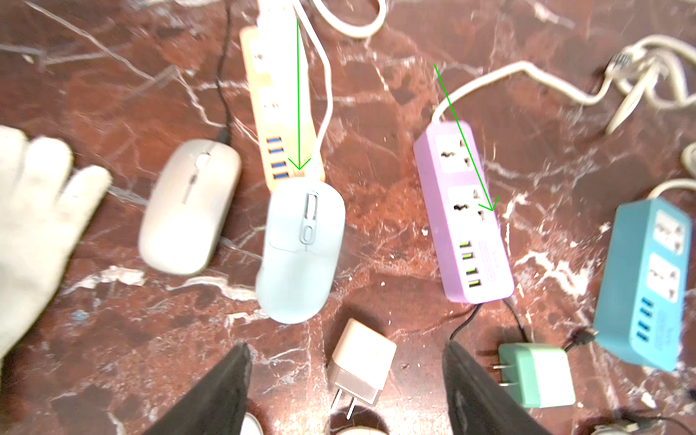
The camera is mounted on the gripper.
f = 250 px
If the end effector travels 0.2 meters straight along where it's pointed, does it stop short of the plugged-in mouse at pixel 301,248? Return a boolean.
false
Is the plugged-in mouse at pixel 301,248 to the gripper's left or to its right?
left
